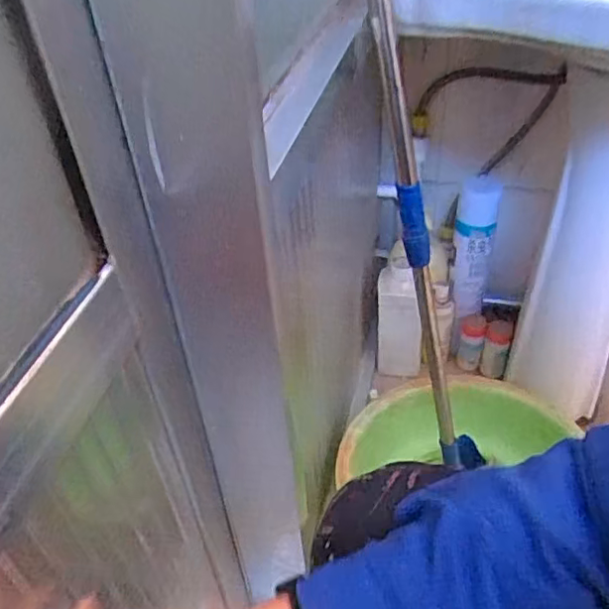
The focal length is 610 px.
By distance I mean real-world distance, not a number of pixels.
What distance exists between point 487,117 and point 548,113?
0.326 ft

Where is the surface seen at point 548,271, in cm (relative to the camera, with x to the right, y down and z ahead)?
(37.5, -5.1, 94.2)

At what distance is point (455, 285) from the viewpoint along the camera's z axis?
3.402 feet

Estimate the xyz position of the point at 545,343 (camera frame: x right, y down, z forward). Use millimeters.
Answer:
(390, 63, 994)

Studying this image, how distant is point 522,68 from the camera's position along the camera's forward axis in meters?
0.934

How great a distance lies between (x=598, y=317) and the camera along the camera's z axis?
0.969m

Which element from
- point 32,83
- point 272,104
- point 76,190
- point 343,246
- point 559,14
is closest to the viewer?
point 32,83

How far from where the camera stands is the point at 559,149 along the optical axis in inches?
40.61

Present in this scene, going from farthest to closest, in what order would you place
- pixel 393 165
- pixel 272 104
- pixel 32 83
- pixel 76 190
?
pixel 393 165 → pixel 272 104 → pixel 76 190 → pixel 32 83

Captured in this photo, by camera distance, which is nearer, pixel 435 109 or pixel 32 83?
pixel 32 83

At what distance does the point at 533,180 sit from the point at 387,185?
0.249 metres

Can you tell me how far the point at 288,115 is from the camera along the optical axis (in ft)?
1.591

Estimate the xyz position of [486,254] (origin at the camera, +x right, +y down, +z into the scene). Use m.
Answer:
(0.305, -0.084, 1.029)

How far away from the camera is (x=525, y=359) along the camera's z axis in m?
1.003

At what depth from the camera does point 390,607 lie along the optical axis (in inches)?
13.49

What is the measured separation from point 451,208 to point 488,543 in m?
0.854

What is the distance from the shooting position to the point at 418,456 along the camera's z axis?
3.200 feet

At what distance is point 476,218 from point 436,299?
148mm

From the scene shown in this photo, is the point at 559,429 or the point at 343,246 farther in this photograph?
the point at 343,246

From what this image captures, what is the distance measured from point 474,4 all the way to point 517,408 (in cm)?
61.6

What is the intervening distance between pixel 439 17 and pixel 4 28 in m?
0.429

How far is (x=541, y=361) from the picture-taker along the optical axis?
39.49 inches
